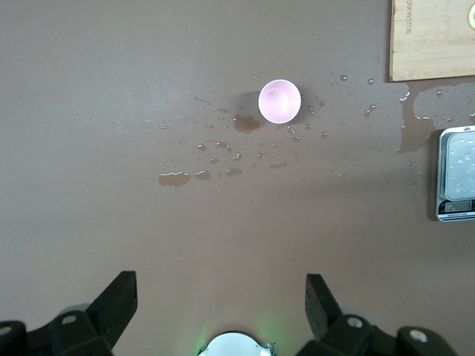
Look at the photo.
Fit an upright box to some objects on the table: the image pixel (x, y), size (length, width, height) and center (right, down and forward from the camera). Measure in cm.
1. pink cup: [279, 101]; [8.2, 7.8, 4.6]; [8.2, -15.2, 57.7] cm

